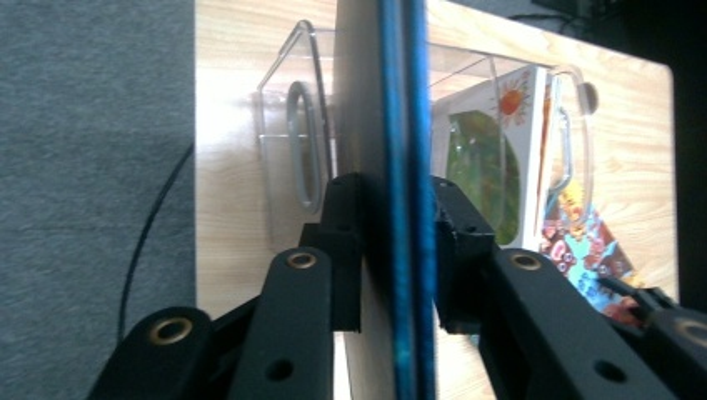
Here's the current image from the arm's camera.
sensor-to-book at (401, 167) distance: 65 mm.
measured distance the book at (401, 167) to pixel (105, 352): 995 mm.
closer: pixel (667, 27) or pixel (397, 165): Pixel (397, 165).
Euclidean distance pixel (667, 27) to pixel (397, 165): 1766 mm.
pixel (35, 160)/pixel (229, 179) closer to camera: Pixel (229, 179).
real distance pixel (229, 179) to pixel (507, 185): 237 mm.
distance camera to pixel (507, 185): 301 mm.
pixel (105, 352) distance from lens: 806 mm.
